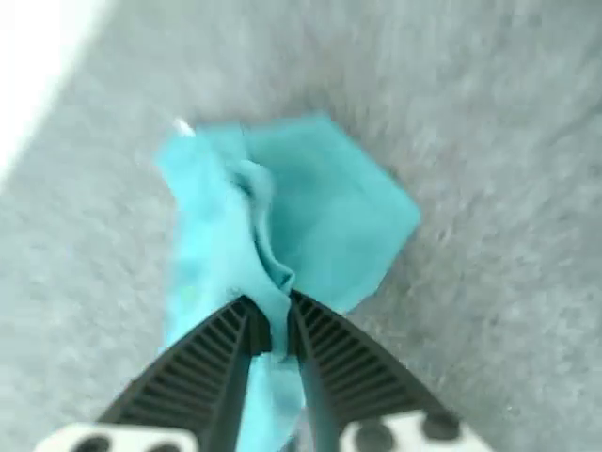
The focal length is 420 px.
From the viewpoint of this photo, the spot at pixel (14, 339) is 34.8cm away.
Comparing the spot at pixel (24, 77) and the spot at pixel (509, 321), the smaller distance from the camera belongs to the spot at pixel (509, 321).
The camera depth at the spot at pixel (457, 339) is 26.6cm.
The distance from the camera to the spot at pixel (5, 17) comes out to 36.9cm.
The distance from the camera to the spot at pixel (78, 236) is 33.9cm.
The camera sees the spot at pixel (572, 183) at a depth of 25.7cm.
